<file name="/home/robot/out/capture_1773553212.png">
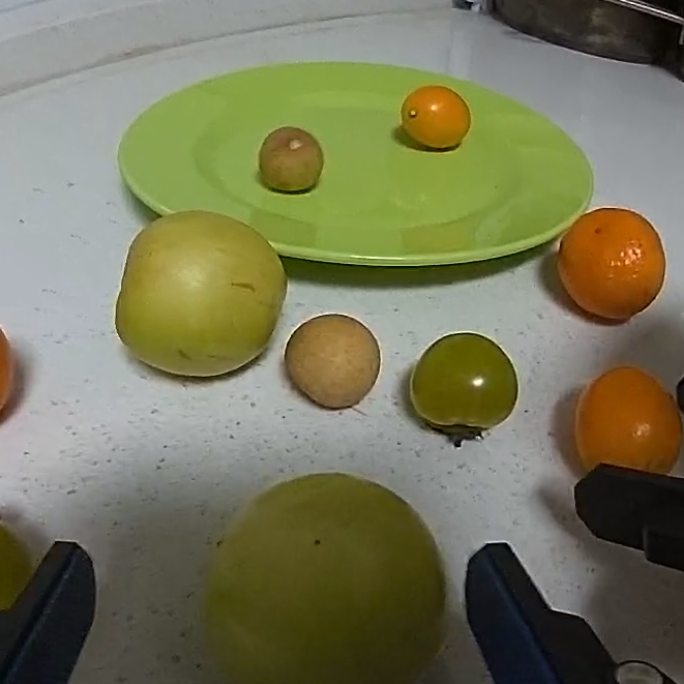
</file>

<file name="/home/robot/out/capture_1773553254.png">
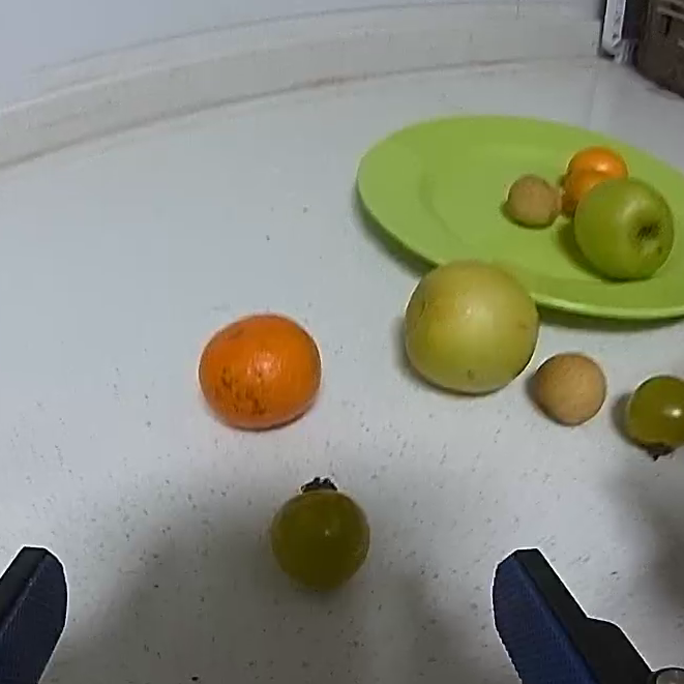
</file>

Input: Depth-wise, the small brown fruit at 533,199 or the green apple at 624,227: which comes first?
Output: The green apple.
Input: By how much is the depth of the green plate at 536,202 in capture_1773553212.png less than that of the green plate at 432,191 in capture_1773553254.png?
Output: 9.6 centimetres.
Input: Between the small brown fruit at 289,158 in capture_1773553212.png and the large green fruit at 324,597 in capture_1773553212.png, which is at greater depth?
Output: The small brown fruit.
